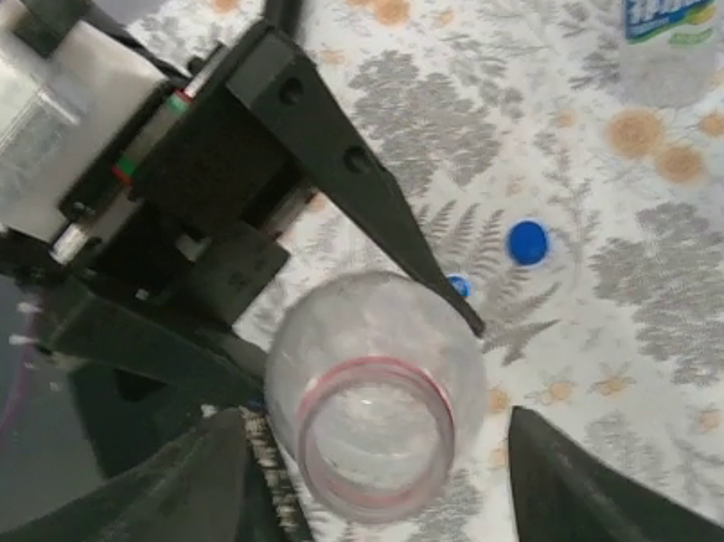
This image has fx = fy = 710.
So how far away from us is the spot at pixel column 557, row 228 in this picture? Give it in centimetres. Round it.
Roughly 51cm.
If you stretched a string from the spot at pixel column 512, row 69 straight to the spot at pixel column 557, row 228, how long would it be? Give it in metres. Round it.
Somewhere around 0.14m.
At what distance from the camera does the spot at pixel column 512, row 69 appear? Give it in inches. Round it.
The camera is 22in from the spot at pixel column 512, row 69.
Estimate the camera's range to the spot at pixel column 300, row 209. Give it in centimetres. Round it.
28cm or so.
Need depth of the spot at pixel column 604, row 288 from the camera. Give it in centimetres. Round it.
Depth: 48cm.
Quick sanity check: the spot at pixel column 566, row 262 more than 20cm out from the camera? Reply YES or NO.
YES
